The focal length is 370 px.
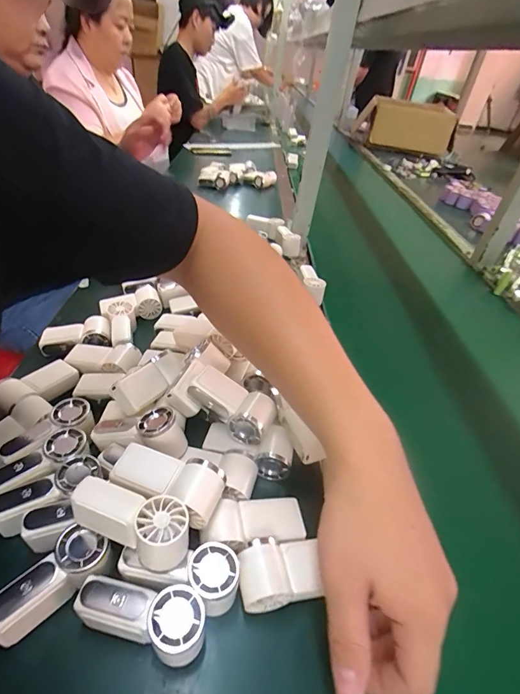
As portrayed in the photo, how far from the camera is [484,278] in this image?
86.7 centimetres

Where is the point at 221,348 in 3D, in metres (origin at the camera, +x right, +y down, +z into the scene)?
(-0.049, 0.003, 0.449)

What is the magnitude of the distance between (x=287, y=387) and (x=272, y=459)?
0.369 feet

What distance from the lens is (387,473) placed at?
24.7 centimetres

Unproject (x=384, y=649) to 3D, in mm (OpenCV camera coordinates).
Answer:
(86, 210, 258)

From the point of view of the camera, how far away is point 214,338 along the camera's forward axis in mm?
448

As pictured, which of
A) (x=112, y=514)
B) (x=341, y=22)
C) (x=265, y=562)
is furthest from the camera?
(x=341, y=22)

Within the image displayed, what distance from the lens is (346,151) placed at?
67.70 inches

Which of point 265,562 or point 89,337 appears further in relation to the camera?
point 89,337

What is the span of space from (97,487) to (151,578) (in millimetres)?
81

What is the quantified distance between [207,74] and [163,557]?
2417 mm

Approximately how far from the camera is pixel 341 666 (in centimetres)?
21.9

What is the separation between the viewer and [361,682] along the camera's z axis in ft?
0.705

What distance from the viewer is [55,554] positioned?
26.9 cm

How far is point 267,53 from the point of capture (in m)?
2.353

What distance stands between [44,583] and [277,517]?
0.634 feet

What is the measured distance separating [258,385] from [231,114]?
6.000 ft

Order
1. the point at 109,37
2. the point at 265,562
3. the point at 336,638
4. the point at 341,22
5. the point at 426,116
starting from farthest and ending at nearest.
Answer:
the point at 426,116
the point at 109,37
the point at 341,22
the point at 265,562
the point at 336,638

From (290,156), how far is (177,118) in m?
0.415

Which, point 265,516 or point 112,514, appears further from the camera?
point 265,516

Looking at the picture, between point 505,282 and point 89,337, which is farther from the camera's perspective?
point 505,282

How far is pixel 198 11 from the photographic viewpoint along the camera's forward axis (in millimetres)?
1538

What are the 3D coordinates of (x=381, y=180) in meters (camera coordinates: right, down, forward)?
(0.451, -0.625, 1.467)
